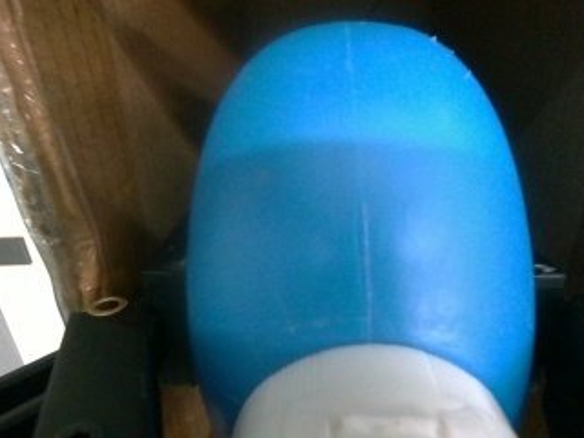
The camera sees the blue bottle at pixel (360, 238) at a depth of 0.062 m.
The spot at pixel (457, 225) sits 0.063 m from the camera.
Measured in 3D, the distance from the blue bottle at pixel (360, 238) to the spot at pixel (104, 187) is 0.045 m.
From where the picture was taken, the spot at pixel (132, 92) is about 0.077 m away.
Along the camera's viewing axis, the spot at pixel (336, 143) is 0.064 m out.
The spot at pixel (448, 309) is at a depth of 0.061 m.
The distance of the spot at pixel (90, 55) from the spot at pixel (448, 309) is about 0.070 m.
